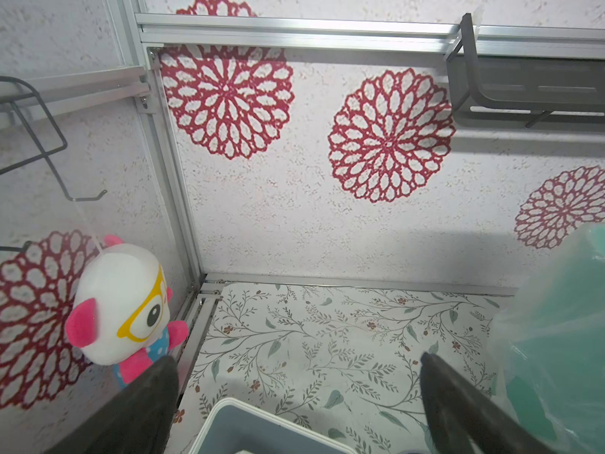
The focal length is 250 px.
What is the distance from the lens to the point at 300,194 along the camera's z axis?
0.454 metres

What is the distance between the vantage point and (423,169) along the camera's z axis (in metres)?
0.432

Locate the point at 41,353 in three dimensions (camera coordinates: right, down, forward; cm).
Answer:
(-25.7, 11.7, 25.3)

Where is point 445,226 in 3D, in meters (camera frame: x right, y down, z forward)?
(0.278, -0.001, 0.491)

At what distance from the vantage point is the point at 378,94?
37.7cm

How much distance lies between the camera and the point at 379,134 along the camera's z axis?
1.326 ft

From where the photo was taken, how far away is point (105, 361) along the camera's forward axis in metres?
0.241

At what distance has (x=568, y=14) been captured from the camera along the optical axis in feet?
1.075

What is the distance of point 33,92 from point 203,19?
195 mm

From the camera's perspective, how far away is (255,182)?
44.5 cm

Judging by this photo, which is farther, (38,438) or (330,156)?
(330,156)

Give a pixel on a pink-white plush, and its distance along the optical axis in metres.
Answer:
(124, 302), 0.251 metres

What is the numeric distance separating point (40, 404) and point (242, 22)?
1.467 ft

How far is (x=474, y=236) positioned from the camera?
50.2 centimetres

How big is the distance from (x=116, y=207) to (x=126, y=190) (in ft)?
0.096

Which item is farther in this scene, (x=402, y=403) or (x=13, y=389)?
(x=402, y=403)

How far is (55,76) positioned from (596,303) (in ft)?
1.743
